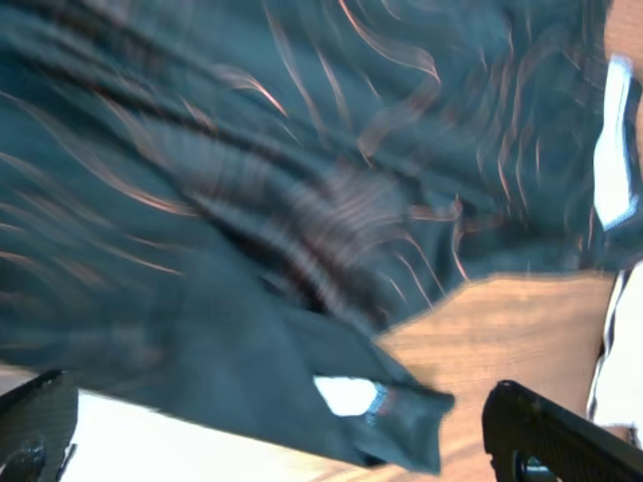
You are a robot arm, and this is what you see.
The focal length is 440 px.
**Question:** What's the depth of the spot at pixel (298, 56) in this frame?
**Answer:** 0.223 meters

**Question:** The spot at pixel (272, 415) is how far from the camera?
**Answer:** 0.259 meters

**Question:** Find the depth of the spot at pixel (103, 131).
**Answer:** 0.191 meters

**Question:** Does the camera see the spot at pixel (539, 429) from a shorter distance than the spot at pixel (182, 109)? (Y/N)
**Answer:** Y

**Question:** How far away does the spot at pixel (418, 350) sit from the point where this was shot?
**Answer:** 0.298 meters

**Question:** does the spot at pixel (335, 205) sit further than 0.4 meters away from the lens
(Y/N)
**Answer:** N

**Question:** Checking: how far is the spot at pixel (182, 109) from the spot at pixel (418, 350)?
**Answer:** 0.211 meters

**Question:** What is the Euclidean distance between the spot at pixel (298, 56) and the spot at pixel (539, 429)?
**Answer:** 0.199 meters

